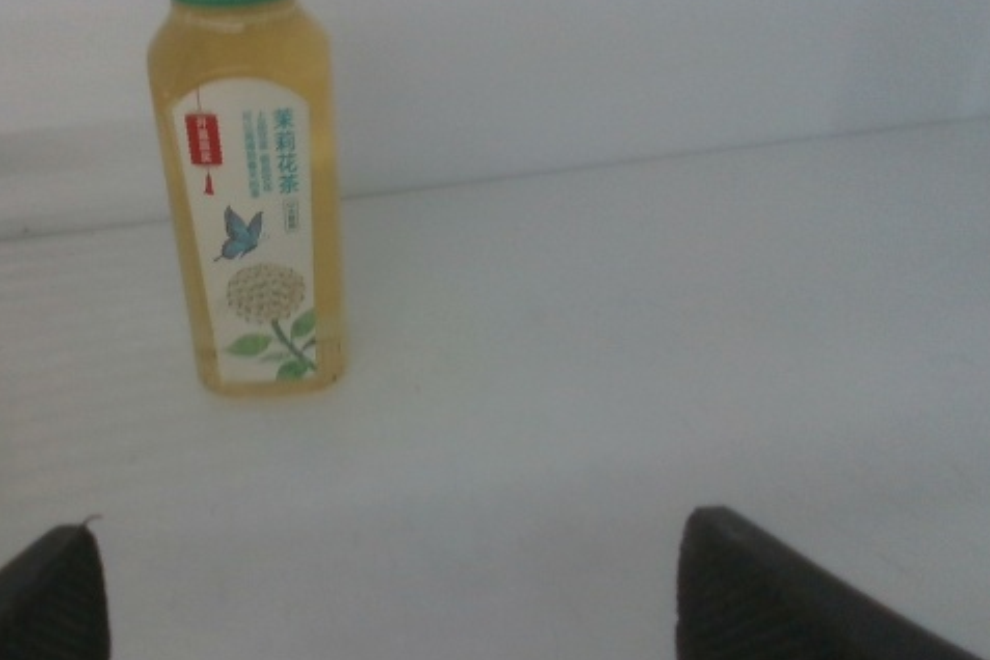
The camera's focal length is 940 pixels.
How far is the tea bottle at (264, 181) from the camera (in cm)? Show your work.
True size ≈ 5.7 cm
Opposite edges: (166, 188), (336, 177)
Size in the image = sqrt((336 - 166)^2 + (188 - 177)^2) = 170 px
Depth = focal length * true size / size in the image = 940 * 5.7 / 170 = 31.5 cm
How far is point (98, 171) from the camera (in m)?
0.486
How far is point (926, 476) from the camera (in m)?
0.321
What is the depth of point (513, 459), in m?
0.335
